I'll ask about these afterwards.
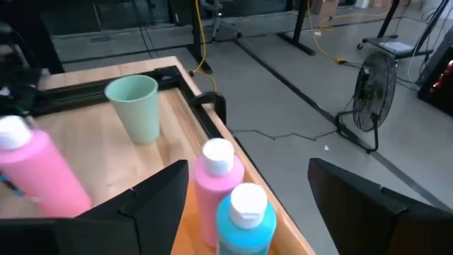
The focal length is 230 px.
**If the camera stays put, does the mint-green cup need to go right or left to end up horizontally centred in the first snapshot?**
right

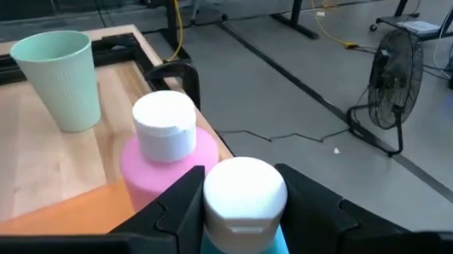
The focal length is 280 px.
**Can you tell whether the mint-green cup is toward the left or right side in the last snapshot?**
left

